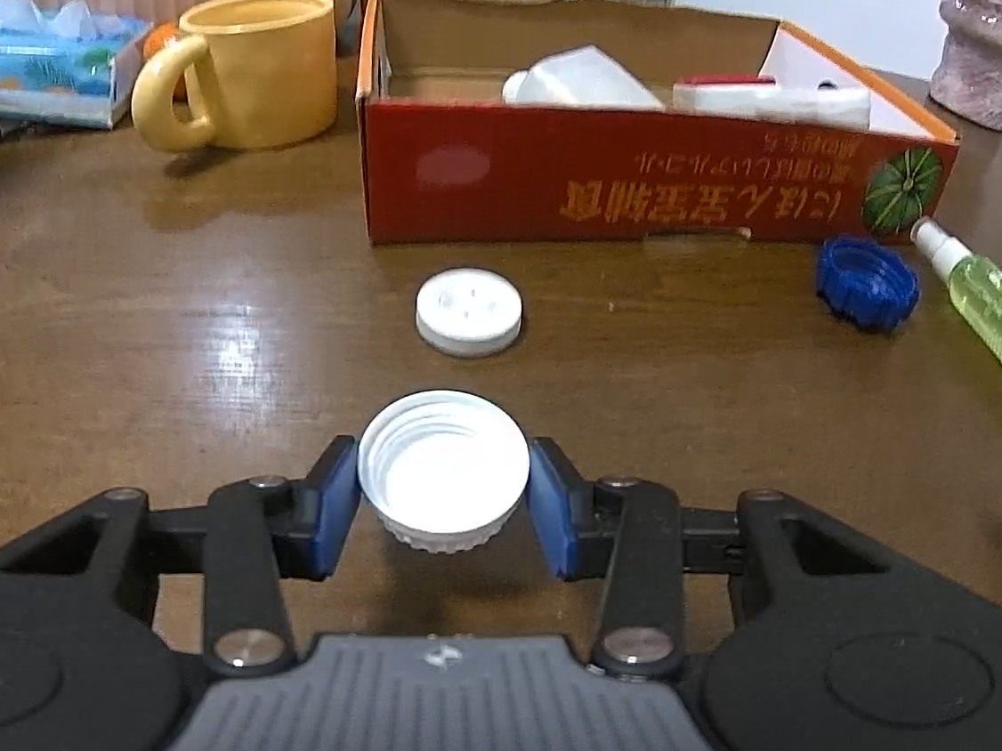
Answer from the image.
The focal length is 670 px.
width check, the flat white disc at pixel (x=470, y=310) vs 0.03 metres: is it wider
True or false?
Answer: true
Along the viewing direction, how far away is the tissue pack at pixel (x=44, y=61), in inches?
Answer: I'd estimate 14.4 inches.
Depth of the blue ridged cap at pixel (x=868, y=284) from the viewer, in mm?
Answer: Approximately 272 millimetres.
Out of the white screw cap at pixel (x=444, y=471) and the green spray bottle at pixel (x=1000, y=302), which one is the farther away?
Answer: The green spray bottle, it's more distant.
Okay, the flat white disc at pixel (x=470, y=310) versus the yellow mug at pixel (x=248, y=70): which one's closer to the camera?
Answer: That's the flat white disc.
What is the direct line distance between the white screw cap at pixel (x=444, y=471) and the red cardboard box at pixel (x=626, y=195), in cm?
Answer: They're about 18.5 centimetres apart.
